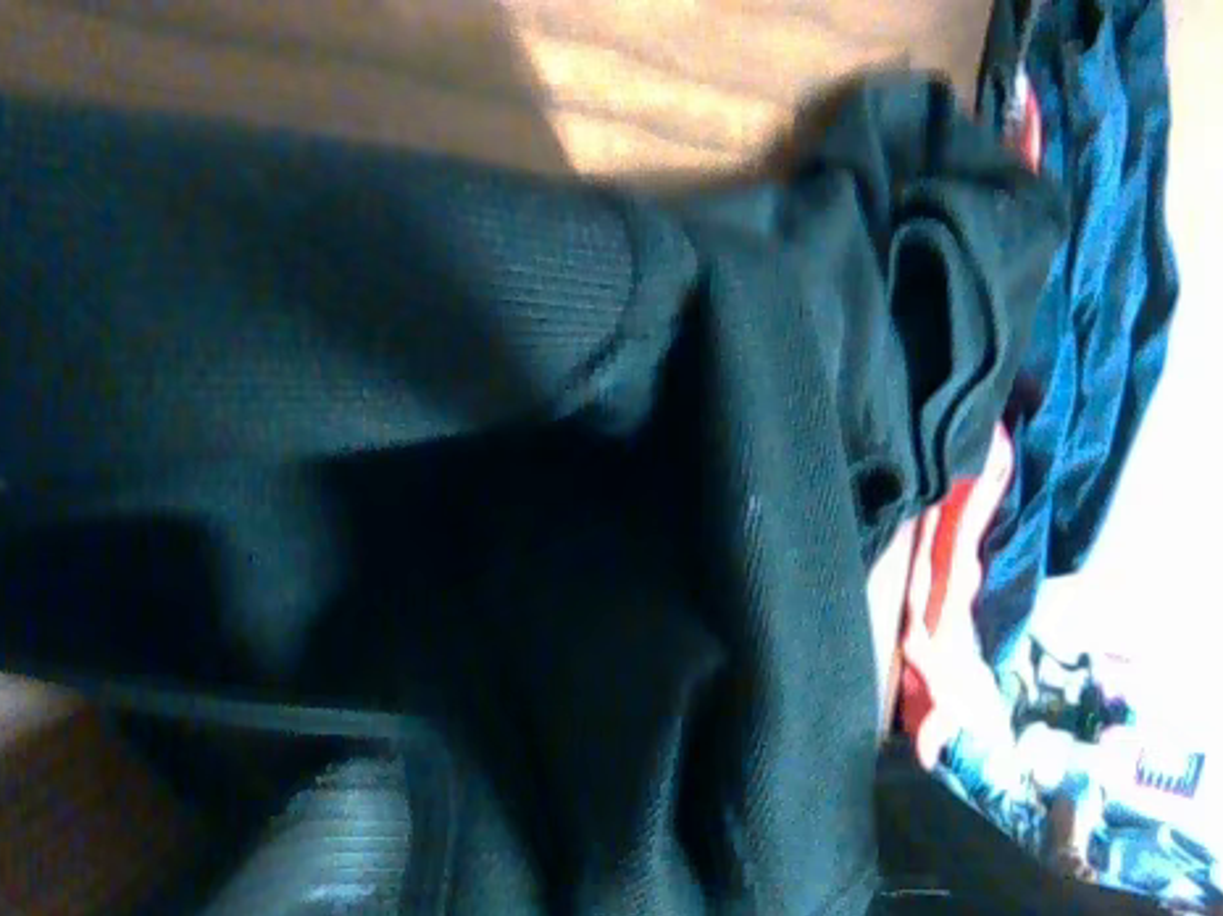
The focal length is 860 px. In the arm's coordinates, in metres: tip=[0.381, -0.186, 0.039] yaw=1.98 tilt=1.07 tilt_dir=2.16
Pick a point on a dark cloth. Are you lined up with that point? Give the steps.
Dark cloth: at (285, 419)
Going straight down, the gripper lands at: (612, 777)
Error right in the picture: about -0.019 m
Error up in the picture: about 0.042 m
Picture right, in the arm's axes = (cos(yaw), sin(yaw)) = (cos(1.98), sin(1.98)) = (-0.398, 0.917)
Picture up, in the arm's axes = (-sin(yaw), cos(yaw)) = (-0.917, -0.398)
Move = error right * picture right + error up * picture up = -0.019 * (-0.398, 0.917) + 0.042 * (-0.917, -0.398) = (-0.031, -0.034) m
Goal = tip + move = (0.381, -0.186) + (-0.031, -0.034) = (0.350, -0.220) m
Distance to move = sqrt((-0.031)^2 + (-0.034)^2) = 0.046 m
Lined up (within 0.02 m)? 0.046 >= 0.02, so no
